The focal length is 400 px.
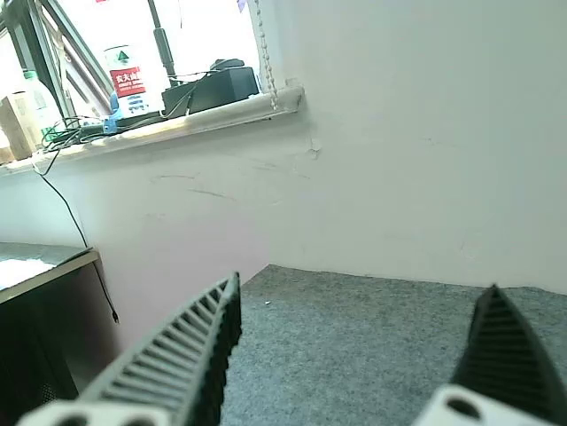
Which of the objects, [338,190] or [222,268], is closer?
[338,190]

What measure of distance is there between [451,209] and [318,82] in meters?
0.233

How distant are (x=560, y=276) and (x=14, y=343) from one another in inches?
49.85

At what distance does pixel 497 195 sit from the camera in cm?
44.4

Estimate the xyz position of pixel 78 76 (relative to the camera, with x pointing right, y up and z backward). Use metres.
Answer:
(-0.599, 0.402, -1.183)

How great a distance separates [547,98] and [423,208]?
17.2cm

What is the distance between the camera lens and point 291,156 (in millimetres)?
589

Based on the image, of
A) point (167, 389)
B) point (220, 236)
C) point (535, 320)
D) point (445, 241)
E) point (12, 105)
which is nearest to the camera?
point (167, 389)

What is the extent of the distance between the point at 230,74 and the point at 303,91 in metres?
0.141

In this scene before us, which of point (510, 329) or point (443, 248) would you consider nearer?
point (510, 329)

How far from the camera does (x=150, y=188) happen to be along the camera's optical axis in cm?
82.3

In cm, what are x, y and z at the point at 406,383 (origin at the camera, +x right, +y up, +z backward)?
(11.0, -15.1, -35.6)

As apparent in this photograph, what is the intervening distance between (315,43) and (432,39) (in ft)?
0.481

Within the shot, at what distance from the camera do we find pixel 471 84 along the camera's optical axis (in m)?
0.425

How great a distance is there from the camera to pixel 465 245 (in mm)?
480

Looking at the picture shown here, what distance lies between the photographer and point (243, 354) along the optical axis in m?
0.454

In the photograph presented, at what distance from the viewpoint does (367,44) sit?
1.561ft

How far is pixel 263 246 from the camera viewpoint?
68.1 centimetres

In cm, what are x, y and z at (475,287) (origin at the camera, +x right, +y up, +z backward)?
(23.1, -8.9, -47.9)

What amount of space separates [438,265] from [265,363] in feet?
0.814

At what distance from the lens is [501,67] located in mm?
404

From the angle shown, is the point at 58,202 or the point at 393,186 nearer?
the point at 393,186

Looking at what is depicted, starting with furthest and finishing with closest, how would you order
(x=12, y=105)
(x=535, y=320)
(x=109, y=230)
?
(x=12, y=105), (x=109, y=230), (x=535, y=320)
